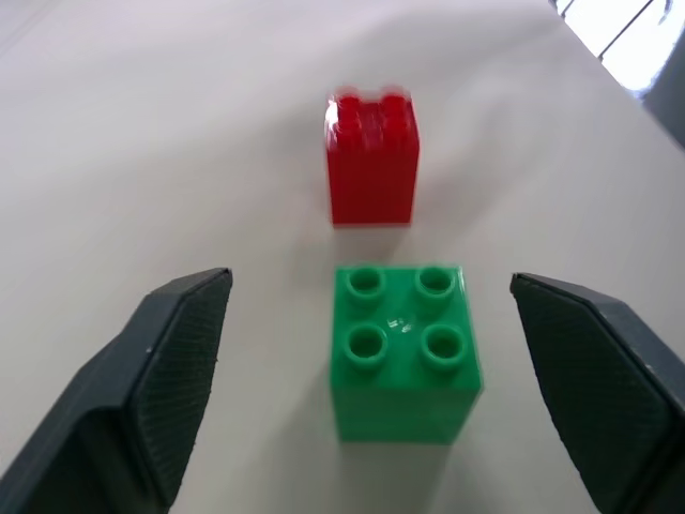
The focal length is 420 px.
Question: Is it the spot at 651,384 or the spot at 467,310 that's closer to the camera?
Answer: spot at 651,384

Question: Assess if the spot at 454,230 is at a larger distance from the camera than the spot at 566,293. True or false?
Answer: True.

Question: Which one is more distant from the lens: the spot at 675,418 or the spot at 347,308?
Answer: spot at 347,308

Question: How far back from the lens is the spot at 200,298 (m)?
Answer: 0.082

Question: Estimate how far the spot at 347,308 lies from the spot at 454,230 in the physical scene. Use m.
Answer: 0.073

